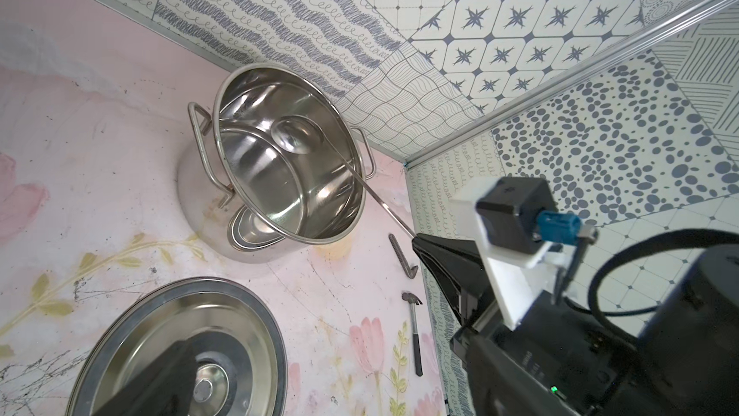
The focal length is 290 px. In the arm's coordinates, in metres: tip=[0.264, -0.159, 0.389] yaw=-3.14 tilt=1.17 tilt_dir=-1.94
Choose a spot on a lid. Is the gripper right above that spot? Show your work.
Lid: at (208, 308)
Spot straight below the gripper: (122, 379)
Gap right in the image ≈ 0.077 m
Gap up in the image ≈ 0.081 m
Image right, in the arm's axes = (cos(yaw), sin(yaw)) = (cos(-3.14), sin(-3.14)) = (-1.000, -0.002)
Image up, in the arm's axes = (-sin(yaw), cos(yaw)) = (0.002, -1.000)
Move = gap right × image right + gap up × image up = 0.077 × (-1.000, -0.002) + 0.081 × (0.002, -1.000) = (-0.077, -0.081) m
Goal = tip + move = (0.264, -0.159) + (-0.077, -0.081) = (0.187, -0.240) m
Length of the move = √((-0.077)² + (-0.081)²) = 0.112 m
Lined up (within 0.02 m)? 0.112 ≥ 0.02, so no
